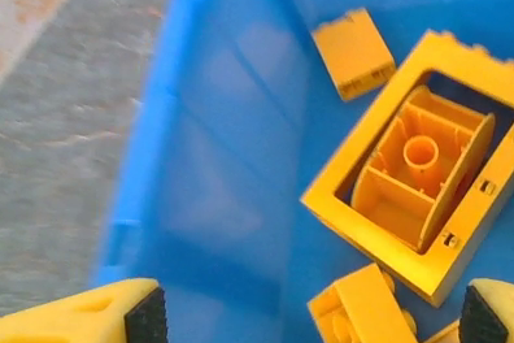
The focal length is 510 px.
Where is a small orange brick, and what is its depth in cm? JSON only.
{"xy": [356, 53], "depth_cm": 25.6}
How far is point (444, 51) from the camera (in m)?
0.222
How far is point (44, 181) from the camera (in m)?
0.303
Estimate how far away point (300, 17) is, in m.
0.269
